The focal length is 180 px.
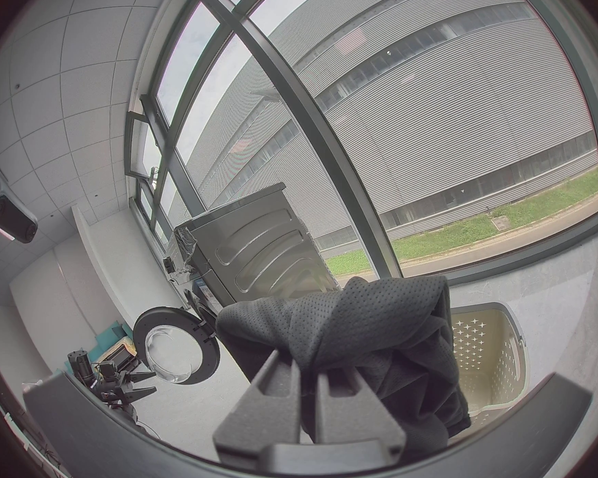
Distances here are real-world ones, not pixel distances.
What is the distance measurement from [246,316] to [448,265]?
1.09 m

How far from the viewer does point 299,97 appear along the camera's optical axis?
2.139 feet

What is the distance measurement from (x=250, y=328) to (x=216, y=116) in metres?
1.52

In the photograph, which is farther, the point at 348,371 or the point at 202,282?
the point at 202,282

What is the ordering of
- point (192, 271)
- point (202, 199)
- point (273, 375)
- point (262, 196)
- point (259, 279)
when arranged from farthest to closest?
point (202, 199) > point (262, 196) > point (259, 279) > point (192, 271) > point (273, 375)

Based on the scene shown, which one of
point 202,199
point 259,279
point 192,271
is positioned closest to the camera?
point 192,271

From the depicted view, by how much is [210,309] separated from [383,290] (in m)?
0.58

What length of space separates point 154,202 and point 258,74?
9.425 feet

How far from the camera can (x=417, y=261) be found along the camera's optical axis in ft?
2.87

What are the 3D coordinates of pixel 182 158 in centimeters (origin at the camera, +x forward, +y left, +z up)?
(159.5, 125.3, 85.0)

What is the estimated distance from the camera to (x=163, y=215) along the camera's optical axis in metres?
2.60

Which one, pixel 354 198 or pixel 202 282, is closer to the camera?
pixel 202 282

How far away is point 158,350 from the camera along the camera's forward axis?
645 mm

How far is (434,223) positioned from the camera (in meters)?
0.74

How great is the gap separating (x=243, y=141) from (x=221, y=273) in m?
1.01

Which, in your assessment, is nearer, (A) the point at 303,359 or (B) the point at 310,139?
(A) the point at 303,359

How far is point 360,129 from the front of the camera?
722 mm

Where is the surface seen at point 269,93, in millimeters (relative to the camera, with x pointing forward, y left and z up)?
(800, 170, 805)

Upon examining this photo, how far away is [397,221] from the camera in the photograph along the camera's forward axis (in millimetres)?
843

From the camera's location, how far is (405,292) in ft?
0.23

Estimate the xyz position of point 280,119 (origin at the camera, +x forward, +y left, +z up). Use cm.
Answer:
(85.2, 10.6, 65.1)

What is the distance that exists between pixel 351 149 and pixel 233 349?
2.997ft

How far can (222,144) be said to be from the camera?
1190 millimetres
